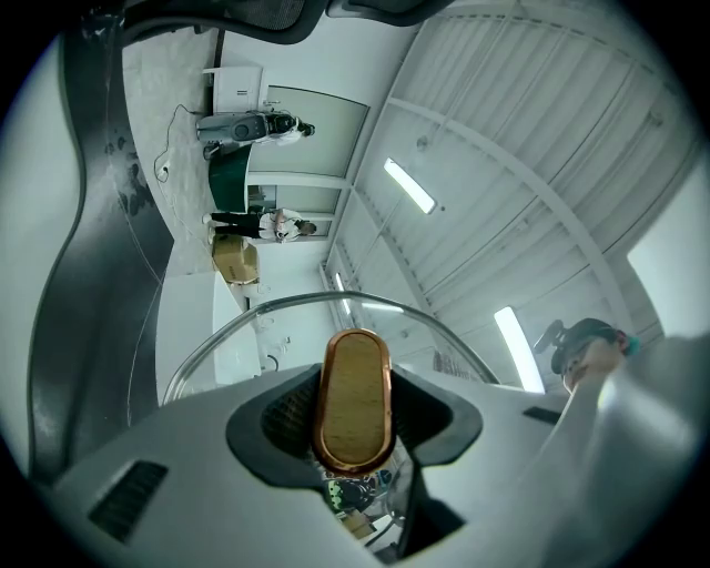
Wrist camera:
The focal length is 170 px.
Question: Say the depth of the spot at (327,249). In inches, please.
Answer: 195.6 in

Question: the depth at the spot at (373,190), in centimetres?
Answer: 312.1 cm

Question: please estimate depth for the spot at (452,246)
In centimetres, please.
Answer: 186.7 cm

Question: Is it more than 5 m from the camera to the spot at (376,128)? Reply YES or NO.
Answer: NO

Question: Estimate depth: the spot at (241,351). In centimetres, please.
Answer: 126.7 cm

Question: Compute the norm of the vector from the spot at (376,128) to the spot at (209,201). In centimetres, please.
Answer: 305.0 cm

